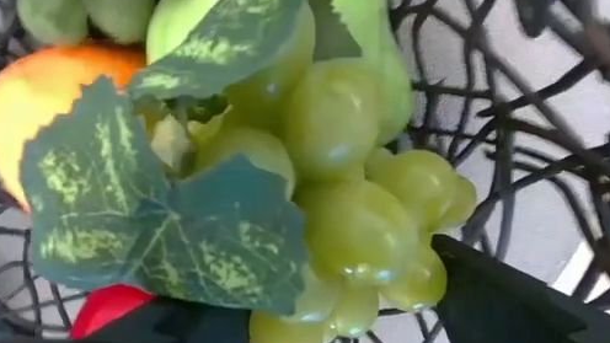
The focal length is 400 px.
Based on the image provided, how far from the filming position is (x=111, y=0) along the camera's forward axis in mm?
115

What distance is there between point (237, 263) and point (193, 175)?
17mm

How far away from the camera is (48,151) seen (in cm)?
6.9

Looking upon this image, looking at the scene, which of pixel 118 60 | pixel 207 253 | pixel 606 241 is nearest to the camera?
pixel 207 253

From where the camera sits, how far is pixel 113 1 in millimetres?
115

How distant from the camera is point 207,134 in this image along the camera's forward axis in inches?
2.99

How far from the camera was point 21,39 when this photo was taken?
0.186 m

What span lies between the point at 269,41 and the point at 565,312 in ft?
0.214

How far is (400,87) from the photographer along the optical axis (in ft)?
0.369

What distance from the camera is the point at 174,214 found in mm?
65

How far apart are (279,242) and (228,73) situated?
3.0 centimetres

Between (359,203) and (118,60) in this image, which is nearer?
(359,203)

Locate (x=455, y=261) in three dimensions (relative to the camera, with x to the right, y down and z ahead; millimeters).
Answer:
(33, 20, 87)

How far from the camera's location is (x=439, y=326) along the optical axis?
155 millimetres

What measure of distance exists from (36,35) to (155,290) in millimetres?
97

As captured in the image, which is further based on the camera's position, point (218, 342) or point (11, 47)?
point (11, 47)

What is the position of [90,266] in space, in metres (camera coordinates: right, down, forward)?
(-0.036, 0.016, 0.067)

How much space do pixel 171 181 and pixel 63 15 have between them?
8.4 centimetres

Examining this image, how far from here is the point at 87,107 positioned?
0.067m

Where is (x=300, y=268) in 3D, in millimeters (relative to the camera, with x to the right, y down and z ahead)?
(-1, 16, 67)

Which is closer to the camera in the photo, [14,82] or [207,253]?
[207,253]

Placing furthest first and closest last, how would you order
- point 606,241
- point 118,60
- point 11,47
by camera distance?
point 11,47
point 118,60
point 606,241
